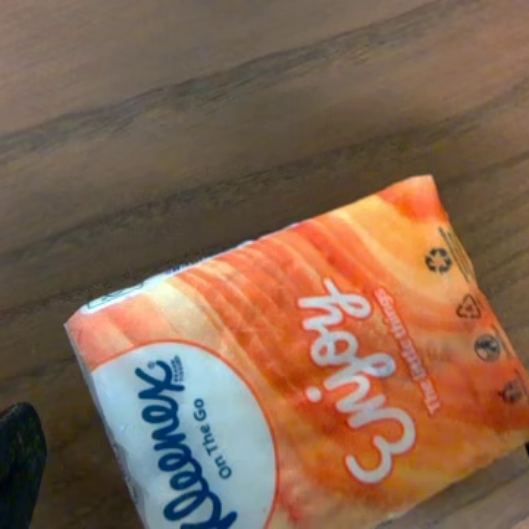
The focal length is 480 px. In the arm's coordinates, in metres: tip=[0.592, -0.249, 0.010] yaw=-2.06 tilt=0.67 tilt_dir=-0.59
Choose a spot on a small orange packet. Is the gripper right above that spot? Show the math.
Small orange packet: at (309, 381)
Going straight down, the gripper lands at: (269, 437)
Offset right in the image ~ 0.006 m
Offset up in the image ~ 0.011 m
Image right, in the arm's axes = (cos(yaw), sin(yaw)) = (cos(-2.06), sin(-2.06)) = (-0.470, -0.883)
Image up, in the arm's axes = (-sin(yaw), cos(yaw)) = (0.883, -0.470)
Move = offset right * image right + offset up * image up = 0.006 * (-0.470, -0.883) + 0.011 * (0.883, -0.470) = (0.007, -0.010) m
New position = tip + move = (0.592, -0.249) + (0.007, -0.010) = (0.599, -0.259) m
Distance to move = sqrt(0.007**2 + (-0.010)**2) = 0.012 m
Lined up (within 0.02 m)? 0.012 < 0.02, so yes
